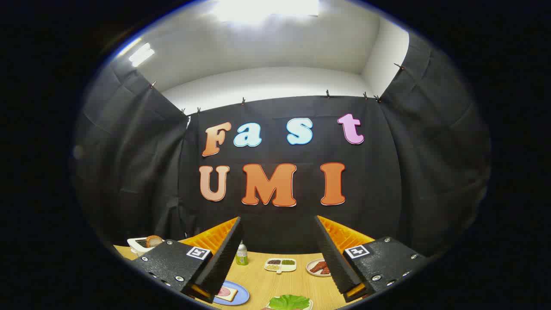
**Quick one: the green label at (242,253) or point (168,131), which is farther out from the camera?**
Point (168,131).

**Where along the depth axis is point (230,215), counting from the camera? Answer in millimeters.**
885 millimeters.

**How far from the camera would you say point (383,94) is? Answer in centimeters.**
92.1 centimeters.

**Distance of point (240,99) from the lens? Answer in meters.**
1.587 meters.

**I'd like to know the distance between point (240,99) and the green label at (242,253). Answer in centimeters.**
178.3 centimeters.

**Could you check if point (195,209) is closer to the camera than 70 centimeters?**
No.

